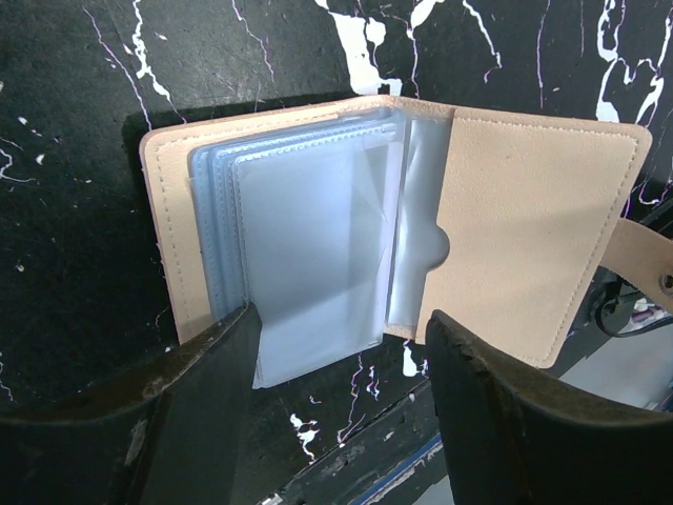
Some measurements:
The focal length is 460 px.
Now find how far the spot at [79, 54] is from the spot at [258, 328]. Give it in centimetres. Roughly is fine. Around 9 centimetres.
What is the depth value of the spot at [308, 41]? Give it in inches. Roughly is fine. The spot at [308, 41] sits about 5 inches away.
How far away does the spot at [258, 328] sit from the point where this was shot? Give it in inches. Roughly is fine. Roughly 6 inches.
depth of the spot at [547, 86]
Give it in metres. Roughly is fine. Roughly 0.20 metres.
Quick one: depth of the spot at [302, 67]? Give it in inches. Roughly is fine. Close to 5 inches.
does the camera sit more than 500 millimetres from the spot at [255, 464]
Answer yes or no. No
